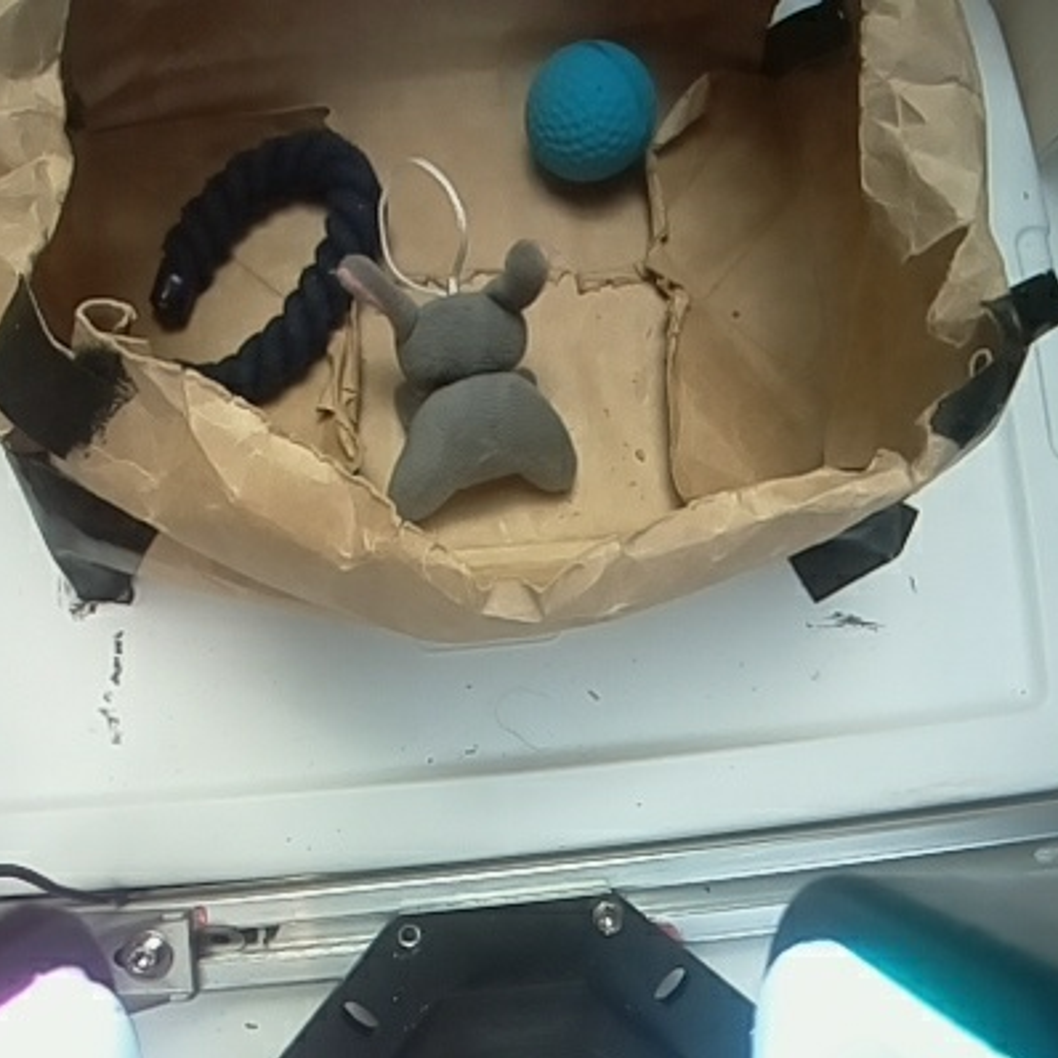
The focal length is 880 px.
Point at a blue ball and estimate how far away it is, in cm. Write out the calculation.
Location: (588, 110)
Edges: (525, 112), (657, 112)
Size in the image = 657 − 525 = 132 px
Physical size ≈ 4.0 cm
Distance = focal length × physical size ÷ size in the image = 880 × 4.0 ÷ 132 = 26.7 cm
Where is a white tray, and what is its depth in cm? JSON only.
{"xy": [482, 748], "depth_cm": 27.7}
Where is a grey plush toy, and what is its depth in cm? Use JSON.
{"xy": [474, 405], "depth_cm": 25.0}
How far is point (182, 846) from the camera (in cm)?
27.7
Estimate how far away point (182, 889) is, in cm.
27.9
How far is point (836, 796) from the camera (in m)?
0.273
